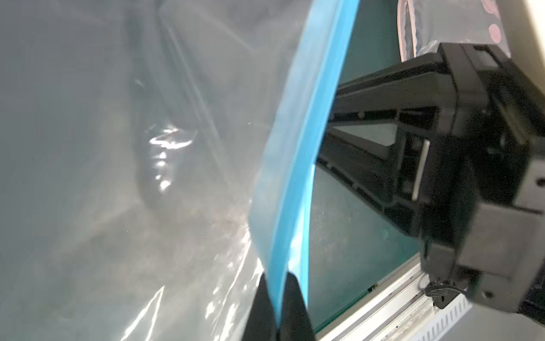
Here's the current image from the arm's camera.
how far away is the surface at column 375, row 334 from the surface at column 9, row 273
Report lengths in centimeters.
Just about 39.5 centimeters.

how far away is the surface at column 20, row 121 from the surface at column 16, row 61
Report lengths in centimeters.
Just about 3.9 centimeters.

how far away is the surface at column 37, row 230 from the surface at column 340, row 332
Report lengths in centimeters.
Just about 33.2 centimeters.

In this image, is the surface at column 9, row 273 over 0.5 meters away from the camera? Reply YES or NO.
NO

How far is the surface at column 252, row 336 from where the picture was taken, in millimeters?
Approximately 75 millimeters.

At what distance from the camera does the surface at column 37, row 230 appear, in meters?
The depth is 0.219 meters.

